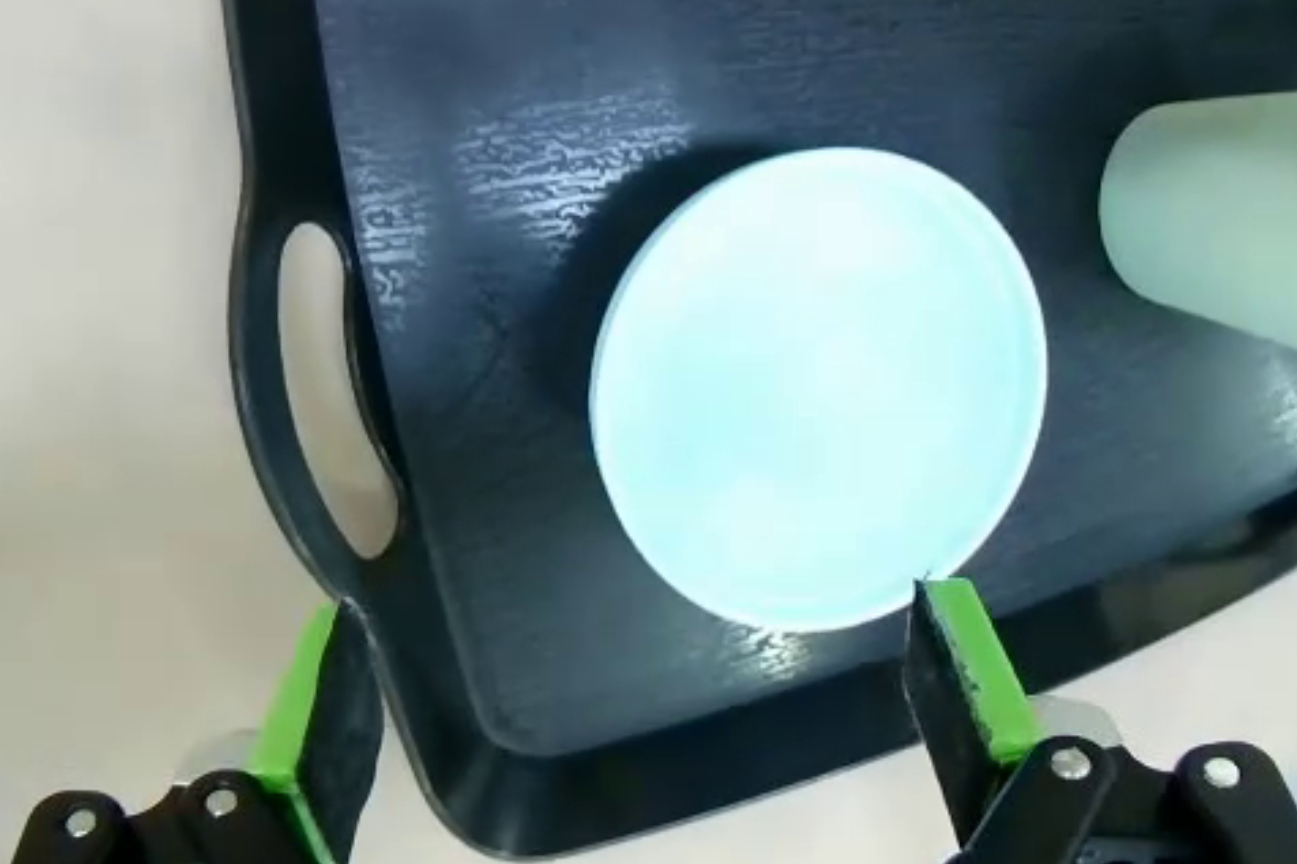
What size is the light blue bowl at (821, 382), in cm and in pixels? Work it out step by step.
Real size ≈ 11.3 cm
Edges: (818, 151), (818, 630)
Apparent size = 630 - 151 = 479 px
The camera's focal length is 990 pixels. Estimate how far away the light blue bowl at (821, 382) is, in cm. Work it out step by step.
Distance from the camera = focal length · real size / apparent size = 990 · 11.3 / 479 = 23.4 cm
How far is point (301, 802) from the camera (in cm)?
9.9
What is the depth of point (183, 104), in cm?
22.0
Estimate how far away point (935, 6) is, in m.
0.27
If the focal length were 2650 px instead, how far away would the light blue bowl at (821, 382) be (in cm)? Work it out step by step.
Distance from the camera = focal length · real size / apparent size = 2650 · 11.3 / 479 = 62.5 cm
